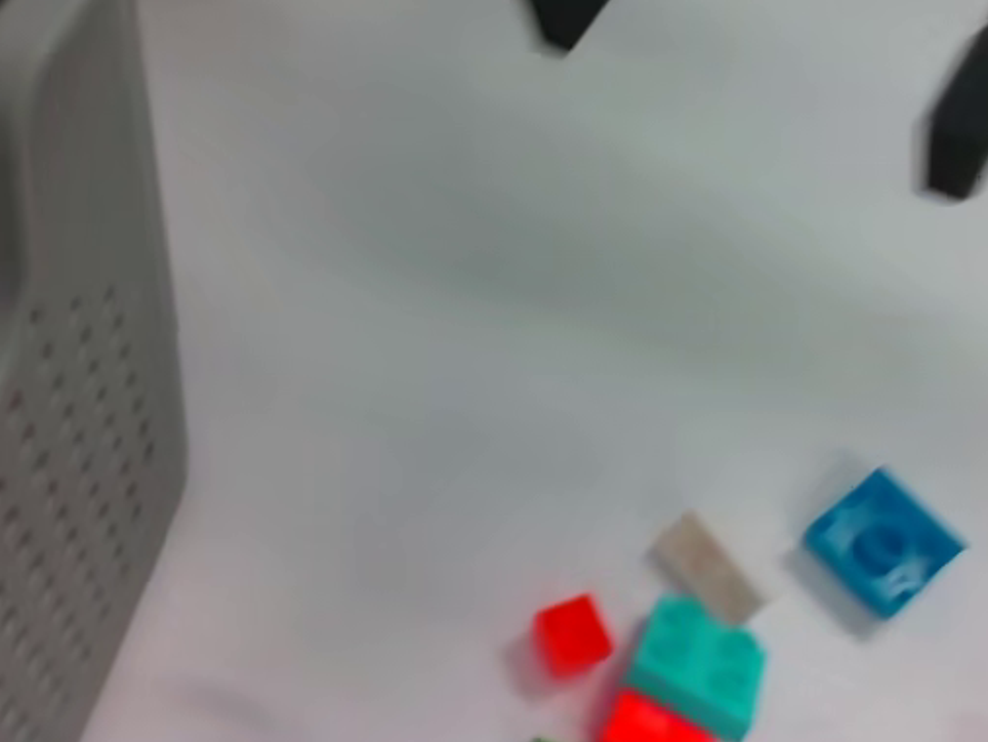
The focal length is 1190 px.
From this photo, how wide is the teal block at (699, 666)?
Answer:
3.0 cm.
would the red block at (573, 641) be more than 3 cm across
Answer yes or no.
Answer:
No.
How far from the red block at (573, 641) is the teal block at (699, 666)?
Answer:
3.2 cm.
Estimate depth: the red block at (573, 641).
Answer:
30.0 cm.
